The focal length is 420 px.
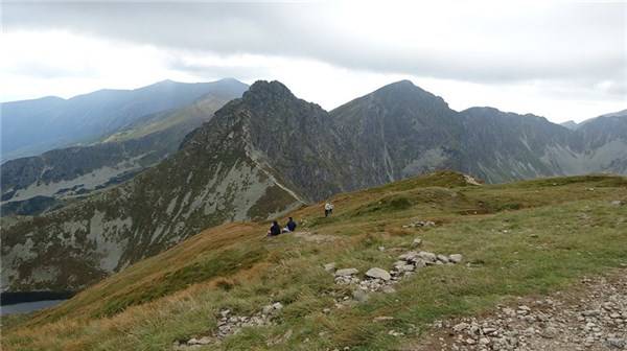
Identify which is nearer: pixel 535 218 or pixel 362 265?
pixel 362 265

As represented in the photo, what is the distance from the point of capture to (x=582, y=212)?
1184 inches

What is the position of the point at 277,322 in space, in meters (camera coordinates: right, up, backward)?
(-1.31, -5.35, -15.27)

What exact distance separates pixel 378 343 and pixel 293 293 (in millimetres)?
6104

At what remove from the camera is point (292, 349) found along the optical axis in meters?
12.6

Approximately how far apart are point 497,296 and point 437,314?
102 inches

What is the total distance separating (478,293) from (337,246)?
38.6ft

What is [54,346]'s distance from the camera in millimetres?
17766

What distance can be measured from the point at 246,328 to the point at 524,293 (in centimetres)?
978

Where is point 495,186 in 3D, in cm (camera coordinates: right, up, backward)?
(2945, -177, -6775)

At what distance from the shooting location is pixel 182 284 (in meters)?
35.2

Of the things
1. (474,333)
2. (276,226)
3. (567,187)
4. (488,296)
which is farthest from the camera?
(567,187)

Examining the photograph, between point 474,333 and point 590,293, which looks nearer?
point 474,333

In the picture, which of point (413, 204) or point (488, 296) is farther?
point (413, 204)

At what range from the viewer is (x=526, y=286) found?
15094mm

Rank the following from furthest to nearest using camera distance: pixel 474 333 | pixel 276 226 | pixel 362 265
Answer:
pixel 276 226
pixel 362 265
pixel 474 333

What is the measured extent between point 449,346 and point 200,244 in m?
69.1

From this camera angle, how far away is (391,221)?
39406mm

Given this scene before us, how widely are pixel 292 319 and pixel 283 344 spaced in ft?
6.82

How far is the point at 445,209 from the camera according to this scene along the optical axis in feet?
152

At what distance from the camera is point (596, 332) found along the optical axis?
38.9ft

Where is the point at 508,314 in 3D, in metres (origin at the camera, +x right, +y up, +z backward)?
(6.05, -4.33, -13.03)

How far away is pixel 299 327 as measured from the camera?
1405 centimetres
